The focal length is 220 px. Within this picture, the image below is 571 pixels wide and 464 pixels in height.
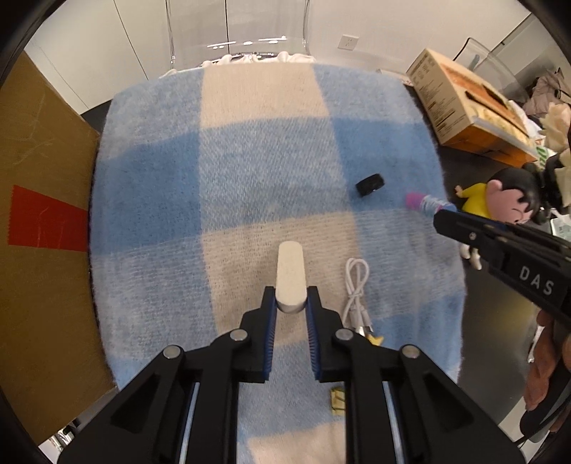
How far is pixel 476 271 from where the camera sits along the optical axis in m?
0.19

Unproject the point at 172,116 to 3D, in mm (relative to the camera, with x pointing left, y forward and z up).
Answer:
(117, 172, 119)

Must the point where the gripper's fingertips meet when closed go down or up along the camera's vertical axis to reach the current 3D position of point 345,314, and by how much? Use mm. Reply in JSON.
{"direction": "down", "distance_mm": 29}

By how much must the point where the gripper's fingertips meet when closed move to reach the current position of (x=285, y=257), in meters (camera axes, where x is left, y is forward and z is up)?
(0.003, 0.013, 0.021)

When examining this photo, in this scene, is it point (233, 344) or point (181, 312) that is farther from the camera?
point (181, 312)

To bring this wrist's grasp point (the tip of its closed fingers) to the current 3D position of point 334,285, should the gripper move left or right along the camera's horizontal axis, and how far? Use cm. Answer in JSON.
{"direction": "right", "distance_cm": 3.6}

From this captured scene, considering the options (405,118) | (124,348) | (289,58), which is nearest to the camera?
(124,348)

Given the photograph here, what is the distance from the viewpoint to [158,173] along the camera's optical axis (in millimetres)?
163

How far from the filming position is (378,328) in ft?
0.56

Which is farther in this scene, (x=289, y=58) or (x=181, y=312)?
(x=289, y=58)

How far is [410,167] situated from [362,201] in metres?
0.07

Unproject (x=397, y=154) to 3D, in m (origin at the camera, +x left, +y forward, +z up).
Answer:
(-0.111, 0.196, 0.085)

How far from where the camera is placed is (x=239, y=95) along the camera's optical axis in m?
0.18

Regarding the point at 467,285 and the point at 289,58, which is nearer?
the point at 467,285

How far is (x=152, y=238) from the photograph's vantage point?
6.15 inches

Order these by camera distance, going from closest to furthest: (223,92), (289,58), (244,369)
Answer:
(244,369) → (223,92) → (289,58)

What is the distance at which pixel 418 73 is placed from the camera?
208mm

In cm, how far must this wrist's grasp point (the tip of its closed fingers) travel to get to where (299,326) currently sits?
4.9

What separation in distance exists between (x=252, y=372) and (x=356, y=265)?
13.4cm

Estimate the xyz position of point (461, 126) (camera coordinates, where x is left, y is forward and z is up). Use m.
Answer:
(-0.199, 0.172, 0.128)

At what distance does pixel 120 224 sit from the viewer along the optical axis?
0.501ft

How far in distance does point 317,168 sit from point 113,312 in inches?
8.94

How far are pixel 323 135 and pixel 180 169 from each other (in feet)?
0.43

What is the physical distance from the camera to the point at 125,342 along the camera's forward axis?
5.46 inches

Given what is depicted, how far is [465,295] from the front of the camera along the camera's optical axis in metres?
0.19

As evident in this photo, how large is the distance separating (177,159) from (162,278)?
104 mm

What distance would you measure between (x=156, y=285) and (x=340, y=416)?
8.16 inches
